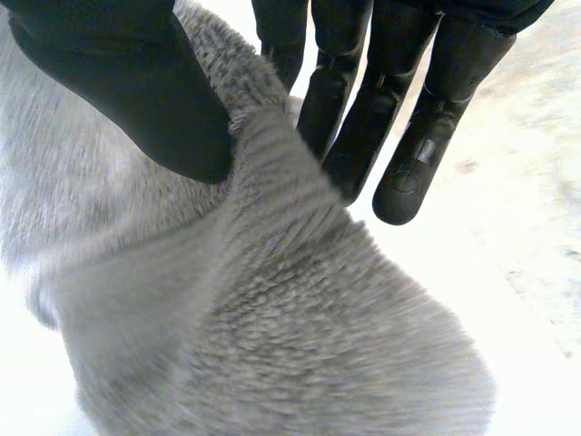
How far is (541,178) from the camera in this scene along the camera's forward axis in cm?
55.3

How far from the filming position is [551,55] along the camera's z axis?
517mm

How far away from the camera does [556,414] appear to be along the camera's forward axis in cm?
49.1

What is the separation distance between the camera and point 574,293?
555 millimetres

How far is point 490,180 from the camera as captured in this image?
59.6cm

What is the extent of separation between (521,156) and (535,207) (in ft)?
0.276

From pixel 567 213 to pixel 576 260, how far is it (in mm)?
75

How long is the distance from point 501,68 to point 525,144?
0.412 ft

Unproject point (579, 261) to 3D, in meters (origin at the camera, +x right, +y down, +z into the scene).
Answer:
(0.448, 0.071, 0.542)

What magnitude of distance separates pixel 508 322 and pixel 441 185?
9.87 inches

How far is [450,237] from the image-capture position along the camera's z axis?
622 mm

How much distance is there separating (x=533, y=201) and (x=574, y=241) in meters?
0.081

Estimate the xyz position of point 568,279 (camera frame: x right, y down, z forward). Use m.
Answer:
(0.442, 0.101, 0.556)

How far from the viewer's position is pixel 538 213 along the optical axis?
56.4 cm

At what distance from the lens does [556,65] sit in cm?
51.6

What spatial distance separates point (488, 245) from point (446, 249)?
9.1 cm

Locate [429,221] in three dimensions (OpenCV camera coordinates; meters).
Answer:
(0.246, 0.011, 0.616)

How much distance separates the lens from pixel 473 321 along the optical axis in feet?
1.728
